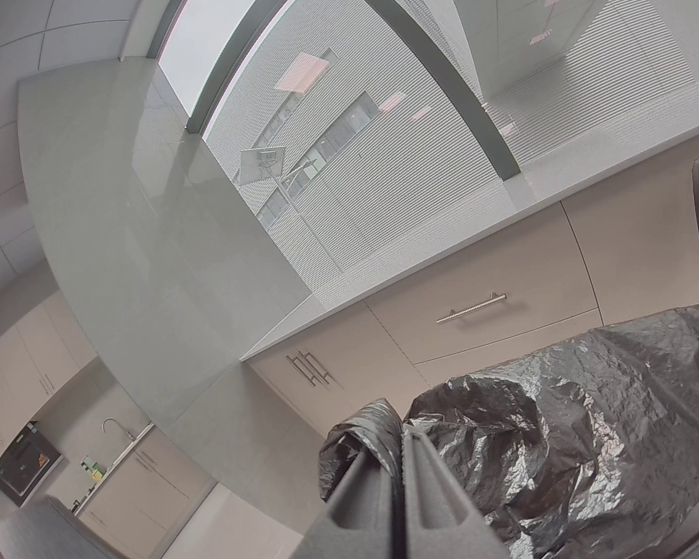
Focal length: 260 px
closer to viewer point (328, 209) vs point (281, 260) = point (328, 209)
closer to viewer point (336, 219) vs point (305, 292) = point (336, 219)
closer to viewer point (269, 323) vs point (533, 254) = point (533, 254)
